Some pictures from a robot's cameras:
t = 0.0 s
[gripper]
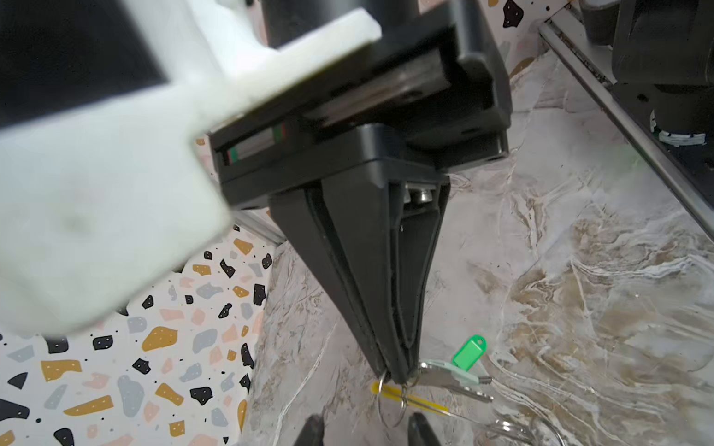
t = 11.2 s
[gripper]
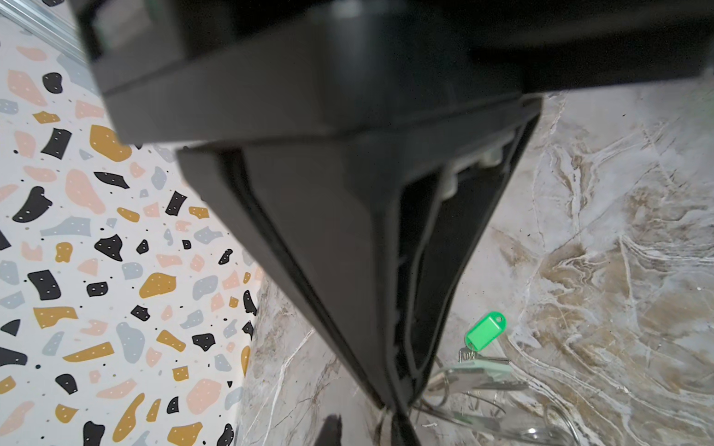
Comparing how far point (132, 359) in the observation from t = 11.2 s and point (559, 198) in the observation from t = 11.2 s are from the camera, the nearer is point (559, 198) in the observation from t = 11.2 s.
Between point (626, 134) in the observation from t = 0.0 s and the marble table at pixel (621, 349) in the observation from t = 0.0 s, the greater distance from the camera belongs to point (626, 134) in the observation from t = 0.0 s.
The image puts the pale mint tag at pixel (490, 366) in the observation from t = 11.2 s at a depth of 30.4 centimetres.
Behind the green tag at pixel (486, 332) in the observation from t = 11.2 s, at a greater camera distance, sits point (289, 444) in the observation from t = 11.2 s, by 12.1 centimetres.
